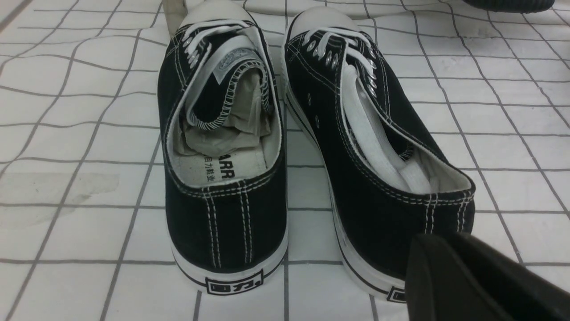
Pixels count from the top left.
**how far away is the surface at <132, 105> from the camera in this shot
Use cm. Tell me briefly.**
Its depth is about 33.2 cm.

**What's the z-distance of the surface at <502, 140> from the camera, in cm? Tell me briefly.**
Estimated at 32.2 cm.

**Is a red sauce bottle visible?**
no

